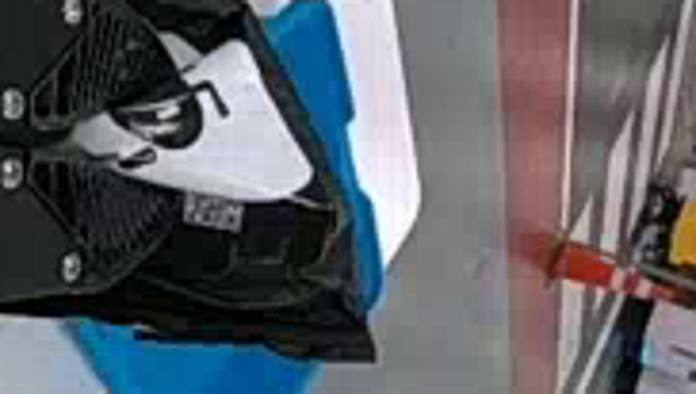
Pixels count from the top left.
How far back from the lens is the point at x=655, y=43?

5.979 m.

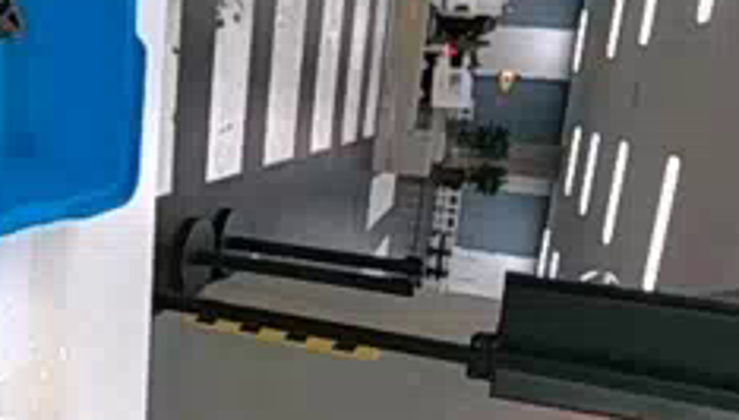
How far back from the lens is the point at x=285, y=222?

4.022 m.

